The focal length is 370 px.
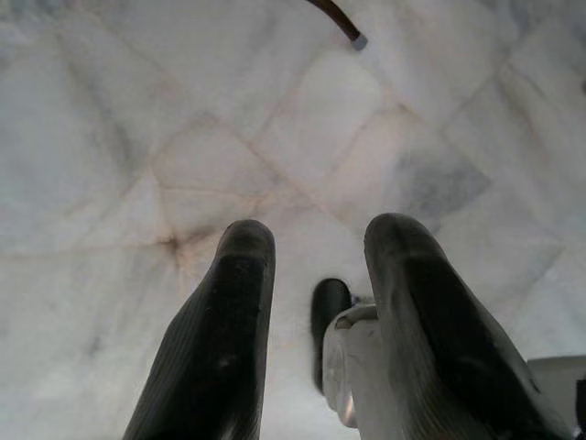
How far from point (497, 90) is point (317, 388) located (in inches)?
25.52

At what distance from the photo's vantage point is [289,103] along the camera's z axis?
673 mm

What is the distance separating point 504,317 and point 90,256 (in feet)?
2.413

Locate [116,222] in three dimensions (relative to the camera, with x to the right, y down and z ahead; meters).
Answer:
(-0.311, 0.005, 0.638)

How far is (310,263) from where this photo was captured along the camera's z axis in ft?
2.143

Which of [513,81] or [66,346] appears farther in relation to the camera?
[513,81]

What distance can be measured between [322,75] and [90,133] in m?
0.427

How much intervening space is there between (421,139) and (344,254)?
0.256 meters

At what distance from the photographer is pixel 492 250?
675mm

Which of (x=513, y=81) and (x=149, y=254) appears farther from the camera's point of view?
(x=513, y=81)

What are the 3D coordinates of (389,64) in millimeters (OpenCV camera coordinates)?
(173, -290, 695)

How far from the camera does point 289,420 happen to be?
2.057ft

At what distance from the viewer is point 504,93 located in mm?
716

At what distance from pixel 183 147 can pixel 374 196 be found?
0.350 m

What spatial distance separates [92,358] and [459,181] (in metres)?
0.711

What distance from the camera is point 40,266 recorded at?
24.59 inches

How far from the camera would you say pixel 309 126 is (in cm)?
67.2

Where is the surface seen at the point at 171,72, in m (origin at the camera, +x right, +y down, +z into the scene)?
(-0.226, -0.264, 0.665)

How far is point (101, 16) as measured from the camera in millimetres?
669

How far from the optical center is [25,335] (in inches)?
24.26

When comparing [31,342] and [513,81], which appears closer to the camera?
[31,342]
